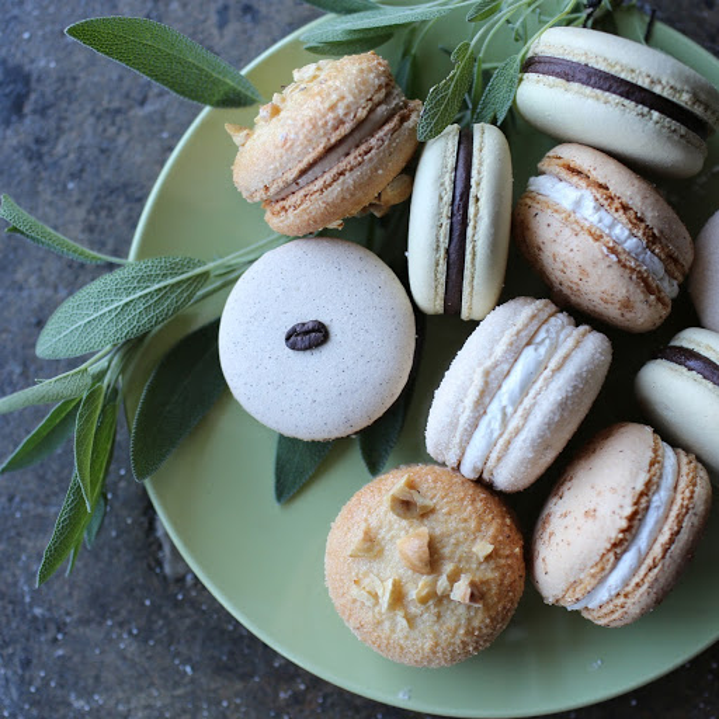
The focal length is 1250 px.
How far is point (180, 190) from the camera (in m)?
0.31
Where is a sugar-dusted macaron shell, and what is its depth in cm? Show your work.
Location: (330, 365)
Opposite edges: (285, 434), (351, 243)
Apparent size = √((351 - 285)² + (434 - 243)²) = 202 px
Actual size ≈ 4.8 cm
Depth = focal length · actual size / apparent size = 1250 · 4.8 / 202 = 29.7 cm
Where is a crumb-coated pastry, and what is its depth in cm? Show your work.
Location: (424, 566)
Opposite edges: (361, 489), (489, 643)
Apparent size = √((489 - 361)² + (643 - 489)²) = 200 px
Actual size ≈ 4.5 cm
Depth = focal length · actual size / apparent size = 1250 · 4.5 / 200 = 28.1 cm
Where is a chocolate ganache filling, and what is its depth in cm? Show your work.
Location: (615, 89)
Opposite edges: (527, 58), (708, 125)
Apparent size = √((708 - 527)² + (125 - 58)²) = 193 px
Actual size ≈ 4.2 cm
Depth = focal length · actual size / apparent size = 1250 · 4.2 / 193 = 27.2 cm
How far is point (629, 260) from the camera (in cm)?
27.3
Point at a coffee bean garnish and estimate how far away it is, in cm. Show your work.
Location: (306, 334)
Opposite edges: (285, 340), (329, 330)
Apparent size = √((329 - 285)² + (340 - 330)²) = 45 px
Actual size ≈ 1.1 cm
Depth = focal length · actual size / apparent size = 1250 · 1.1 / 45 = 30.6 cm
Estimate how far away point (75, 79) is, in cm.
34.9
